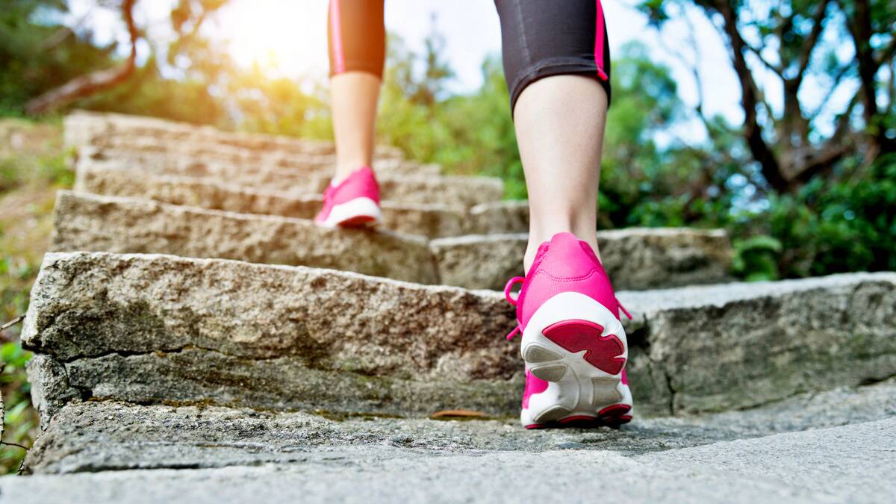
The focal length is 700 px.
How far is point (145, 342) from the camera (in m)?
0.70
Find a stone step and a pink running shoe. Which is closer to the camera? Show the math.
Stone step: pixel (372, 260), depth: about 105.3 cm
Pink running shoe: pixel (570, 339), depth: about 66.3 cm
Comparison: 66.3 < 105.3
Closer: pink running shoe
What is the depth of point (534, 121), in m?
0.73
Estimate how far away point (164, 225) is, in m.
0.98
